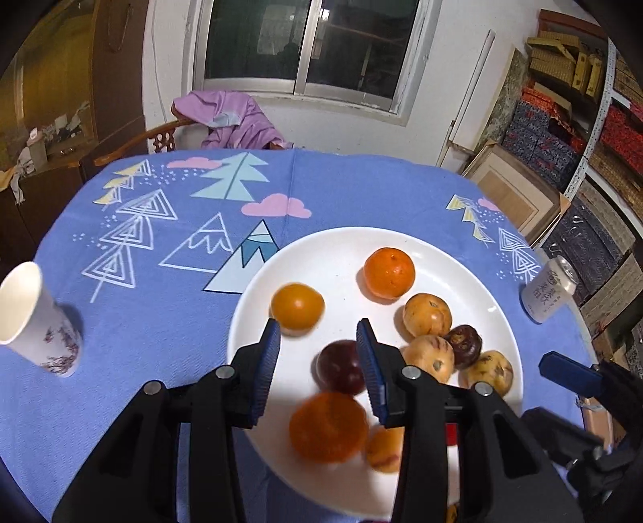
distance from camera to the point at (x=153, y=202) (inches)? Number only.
10.8
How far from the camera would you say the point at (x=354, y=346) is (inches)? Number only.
5.8
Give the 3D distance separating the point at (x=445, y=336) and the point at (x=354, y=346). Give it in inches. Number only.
3.8
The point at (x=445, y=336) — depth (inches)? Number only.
7.3
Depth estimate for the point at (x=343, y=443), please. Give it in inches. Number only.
4.1
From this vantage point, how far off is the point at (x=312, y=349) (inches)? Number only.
7.2
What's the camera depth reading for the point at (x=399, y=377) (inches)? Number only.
2.9
